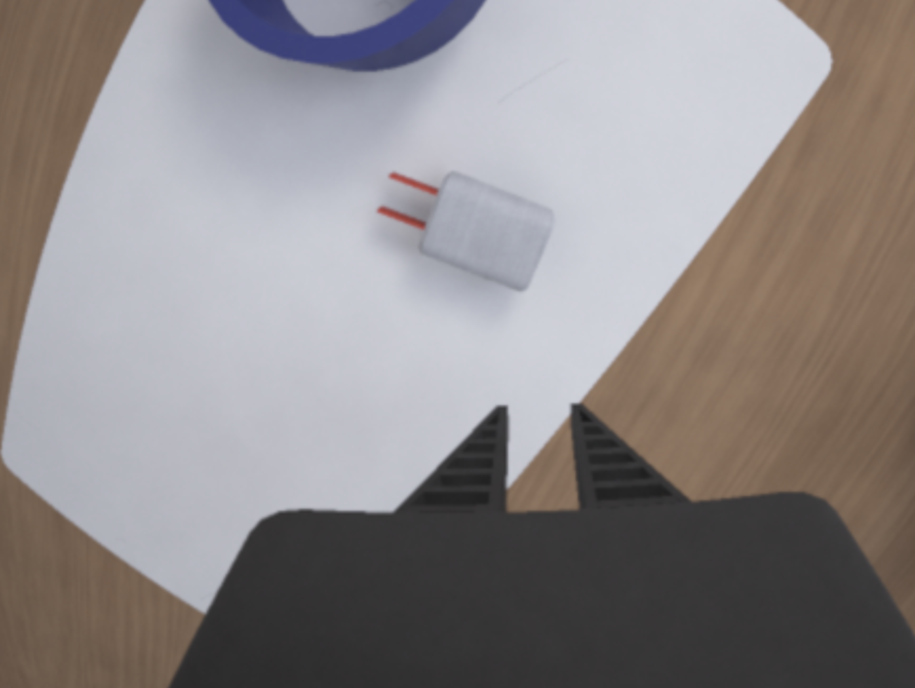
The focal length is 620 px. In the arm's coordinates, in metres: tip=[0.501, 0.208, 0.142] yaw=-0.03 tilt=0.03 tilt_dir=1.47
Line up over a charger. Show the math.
Charger: at (481, 228)
Spot straight below the gripper: (536, 340)
Gap right in the image ≈ -0.017 m
Gap up in the image ≈ 0.047 m
Image right, in the arm's axes = (cos(yaw), sin(yaw)) = (cos(-0.03), sin(-0.03)) = (1.000, -0.030)
Image up, in the arm's axes = (-sin(yaw), cos(yaw)) = (0.030, 1.000)
Move = gap right × image right + gap up × image up = -0.017 × (1.000, -0.030) + 0.047 × (0.030, 1.000) = (-0.016, 0.048) m
Target = tip + move = (0.501, 0.208) + (-0.016, 0.048) = (0.485, 0.256) m
Distance to move = √((-0.016)² + 0.048²) = 0.051 m
Lined up to begin with (within 0.02 m)? 0.051 ≥ 0.02, so no
